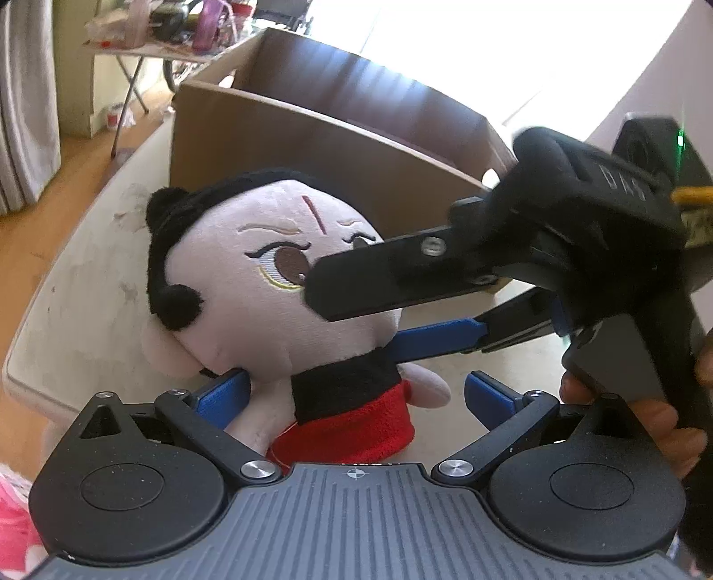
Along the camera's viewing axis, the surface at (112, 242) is 21cm out.
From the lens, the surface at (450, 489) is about 5cm away.
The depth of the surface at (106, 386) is 16cm.
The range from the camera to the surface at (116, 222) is 22cm.
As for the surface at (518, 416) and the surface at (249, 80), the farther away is the surface at (249, 80).
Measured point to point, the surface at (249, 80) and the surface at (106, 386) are 40cm apart.
